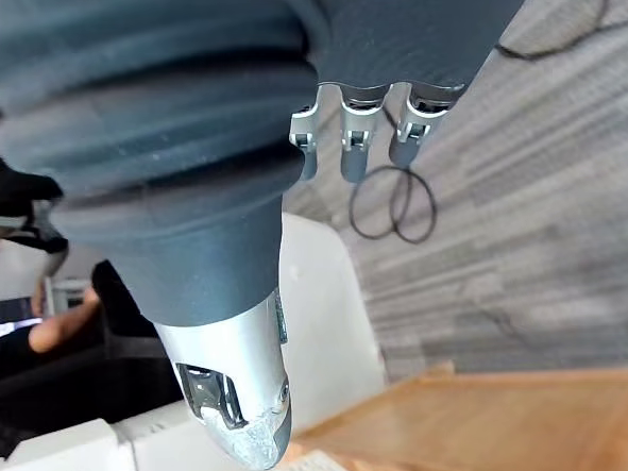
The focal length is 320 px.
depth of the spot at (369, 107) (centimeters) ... 15
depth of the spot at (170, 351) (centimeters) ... 6
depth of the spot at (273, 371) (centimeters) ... 7
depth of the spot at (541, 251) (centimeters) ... 57
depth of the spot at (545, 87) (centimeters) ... 57
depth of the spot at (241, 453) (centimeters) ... 8
